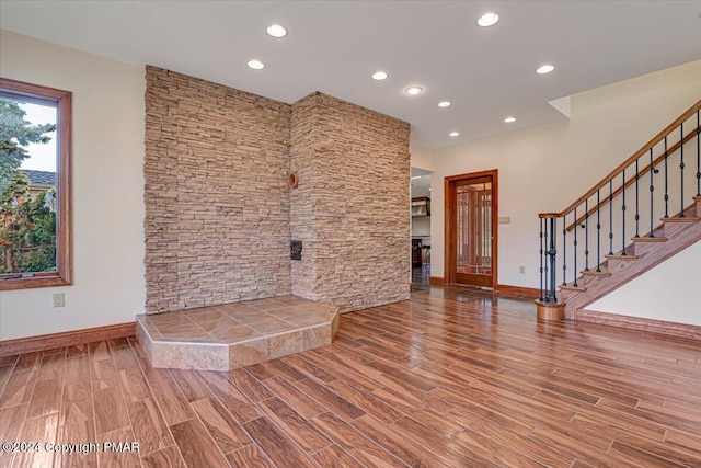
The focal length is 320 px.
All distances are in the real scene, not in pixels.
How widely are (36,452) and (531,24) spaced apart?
4.18m

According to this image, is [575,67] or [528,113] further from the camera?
[528,113]

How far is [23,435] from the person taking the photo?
1667mm

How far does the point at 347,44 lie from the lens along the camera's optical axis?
2.86m

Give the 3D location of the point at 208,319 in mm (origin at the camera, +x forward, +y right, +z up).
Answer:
(3094, -1370, -825)

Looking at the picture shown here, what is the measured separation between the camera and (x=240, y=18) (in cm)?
250

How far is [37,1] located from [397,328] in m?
4.07

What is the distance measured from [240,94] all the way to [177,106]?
74 cm

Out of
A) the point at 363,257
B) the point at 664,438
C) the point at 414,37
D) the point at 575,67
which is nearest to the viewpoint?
the point at 664,438

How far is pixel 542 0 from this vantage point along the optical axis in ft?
7.58

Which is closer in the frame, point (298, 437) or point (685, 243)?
point (298, 437)

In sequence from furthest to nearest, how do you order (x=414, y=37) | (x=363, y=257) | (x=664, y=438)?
(x=363, y=257)
(x=414, y=37)
(x=664, y=438)

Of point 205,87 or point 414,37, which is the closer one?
point 414,37

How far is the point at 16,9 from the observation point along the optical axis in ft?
7.95

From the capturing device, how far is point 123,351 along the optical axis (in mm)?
2818

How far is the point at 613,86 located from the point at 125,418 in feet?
20.8

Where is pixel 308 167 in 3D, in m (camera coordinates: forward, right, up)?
(3.95, -0.52, 0.82)

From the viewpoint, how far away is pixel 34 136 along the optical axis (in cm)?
288

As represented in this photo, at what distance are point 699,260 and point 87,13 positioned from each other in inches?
230

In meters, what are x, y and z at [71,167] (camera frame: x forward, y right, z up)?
(2.93, -2.55, 0.61)

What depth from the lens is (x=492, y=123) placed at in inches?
198

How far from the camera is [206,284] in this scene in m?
3.59

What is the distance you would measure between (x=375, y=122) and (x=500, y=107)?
1.71m
